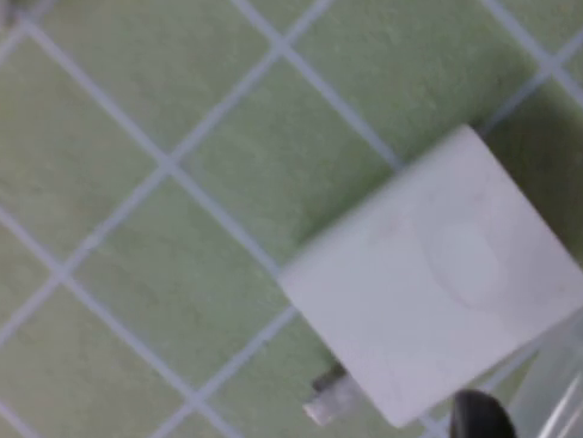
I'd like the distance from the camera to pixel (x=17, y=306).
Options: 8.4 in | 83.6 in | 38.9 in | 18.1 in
8.4 in
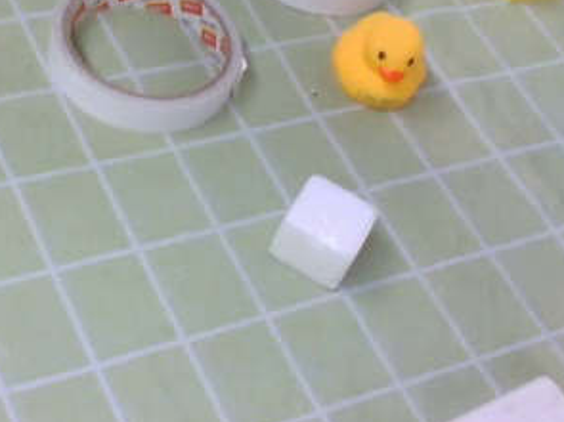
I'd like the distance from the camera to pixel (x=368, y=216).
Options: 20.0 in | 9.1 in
20.0 in
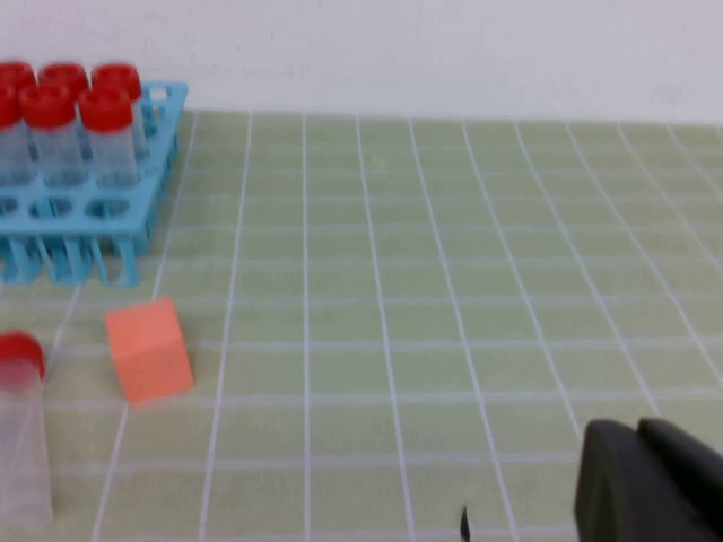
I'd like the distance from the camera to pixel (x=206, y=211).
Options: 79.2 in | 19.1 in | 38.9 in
19.1 in
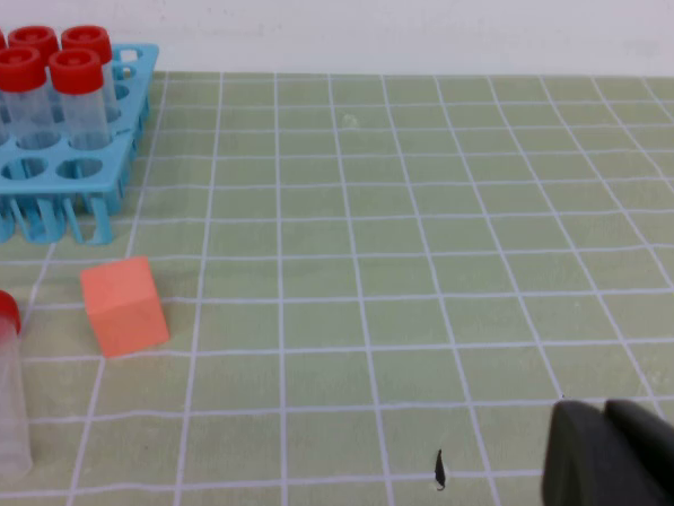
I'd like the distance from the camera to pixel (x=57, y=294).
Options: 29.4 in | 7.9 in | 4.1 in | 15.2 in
15.2 in
